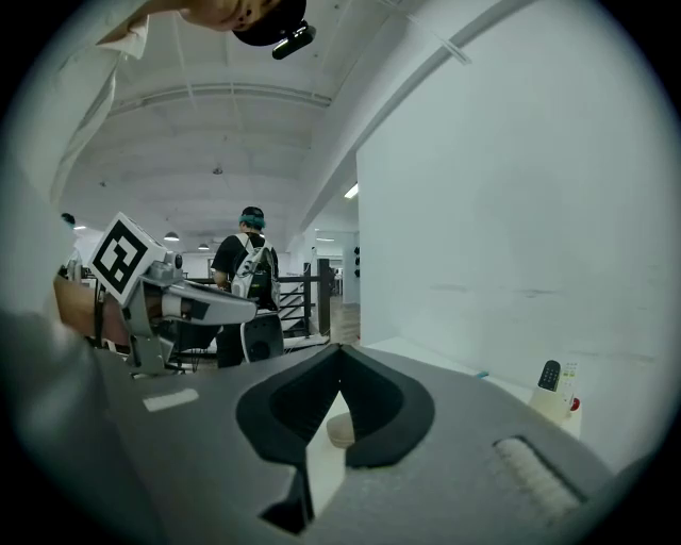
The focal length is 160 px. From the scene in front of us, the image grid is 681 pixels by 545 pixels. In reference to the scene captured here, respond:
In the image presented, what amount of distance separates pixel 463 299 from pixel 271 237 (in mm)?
5198

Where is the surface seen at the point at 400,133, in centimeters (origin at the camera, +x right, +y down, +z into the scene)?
(32.0, -73.9, 69.0)

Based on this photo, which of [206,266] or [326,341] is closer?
[326,341]

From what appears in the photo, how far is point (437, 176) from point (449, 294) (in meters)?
0.470

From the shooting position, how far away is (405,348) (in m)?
0.634

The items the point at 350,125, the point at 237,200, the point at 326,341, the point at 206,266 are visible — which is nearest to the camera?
the point at 350,125

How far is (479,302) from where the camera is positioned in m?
0.421

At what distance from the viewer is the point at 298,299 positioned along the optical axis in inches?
123.83

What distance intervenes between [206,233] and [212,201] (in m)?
1.561

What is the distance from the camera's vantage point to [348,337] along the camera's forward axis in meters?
2.439

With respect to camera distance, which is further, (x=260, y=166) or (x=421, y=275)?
(x=260, y=166)

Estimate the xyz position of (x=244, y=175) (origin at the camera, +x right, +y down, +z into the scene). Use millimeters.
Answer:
(-2253, -2196, 3081)

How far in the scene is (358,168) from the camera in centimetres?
113.6

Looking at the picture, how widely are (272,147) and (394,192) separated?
2936 millimetres

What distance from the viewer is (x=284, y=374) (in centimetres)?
6.9

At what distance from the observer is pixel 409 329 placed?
0.708 metres

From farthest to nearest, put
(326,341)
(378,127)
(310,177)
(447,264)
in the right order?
(310,177) > (326,341) > (378,127) > (447,264)

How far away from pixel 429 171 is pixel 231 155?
3618mm

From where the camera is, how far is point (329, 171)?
5.144 feet

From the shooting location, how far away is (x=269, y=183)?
11.838ft

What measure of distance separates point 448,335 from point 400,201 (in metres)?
0.646

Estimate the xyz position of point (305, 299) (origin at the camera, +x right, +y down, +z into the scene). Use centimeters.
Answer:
(-48.2, 40.4, 213.0)
